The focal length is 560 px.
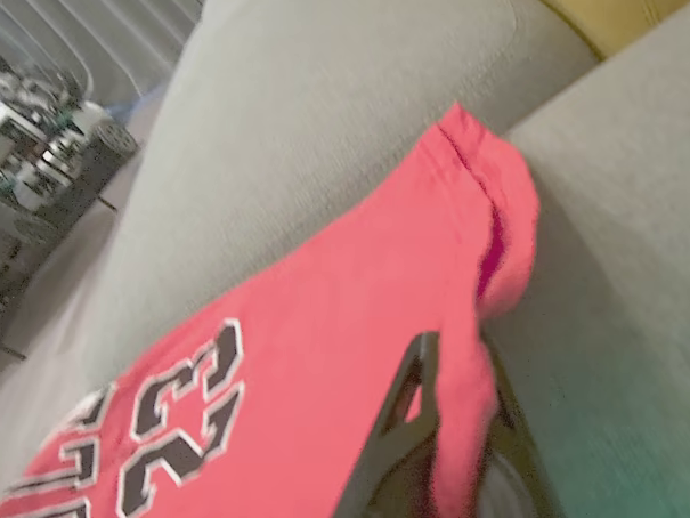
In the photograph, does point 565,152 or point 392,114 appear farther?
point 392,114

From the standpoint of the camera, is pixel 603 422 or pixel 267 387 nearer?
pixel 603 422

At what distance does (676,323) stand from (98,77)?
3969 mm

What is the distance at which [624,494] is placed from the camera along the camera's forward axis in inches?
4.55

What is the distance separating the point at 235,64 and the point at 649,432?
0.700 meters

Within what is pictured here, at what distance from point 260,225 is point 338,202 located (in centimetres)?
7.6

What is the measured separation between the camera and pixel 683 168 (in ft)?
0.541

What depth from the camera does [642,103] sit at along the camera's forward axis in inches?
7.99

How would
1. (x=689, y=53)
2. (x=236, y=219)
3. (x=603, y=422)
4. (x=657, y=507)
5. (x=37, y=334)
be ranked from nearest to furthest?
(x=657, y=507)
(x=603, y=422)
(x=689, y=53)
(x=236, y=219)
(x=37, y=334)

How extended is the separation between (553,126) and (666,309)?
0.122 m

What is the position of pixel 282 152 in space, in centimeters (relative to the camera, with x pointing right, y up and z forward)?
(-5.0, 8.7, 48.9)

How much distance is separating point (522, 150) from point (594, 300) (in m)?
0.103

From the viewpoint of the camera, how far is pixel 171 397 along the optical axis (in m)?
0.270

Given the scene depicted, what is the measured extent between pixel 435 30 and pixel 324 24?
0.608ft

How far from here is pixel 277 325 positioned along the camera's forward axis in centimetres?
25.6

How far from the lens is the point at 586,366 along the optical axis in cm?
14.4

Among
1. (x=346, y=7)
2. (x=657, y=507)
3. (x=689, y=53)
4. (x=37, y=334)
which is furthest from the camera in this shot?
(x=37, y=334)

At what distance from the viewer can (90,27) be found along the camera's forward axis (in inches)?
136.99

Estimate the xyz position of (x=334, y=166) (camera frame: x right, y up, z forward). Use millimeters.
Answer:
(-7, 70, 442)

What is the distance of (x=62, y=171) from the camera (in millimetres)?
2790

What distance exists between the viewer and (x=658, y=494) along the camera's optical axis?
0.111 meters

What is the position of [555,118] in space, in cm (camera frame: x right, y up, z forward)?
(9.2, 6.2, 23.9)

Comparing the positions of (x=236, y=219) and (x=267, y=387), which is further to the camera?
(x=236, y=219)
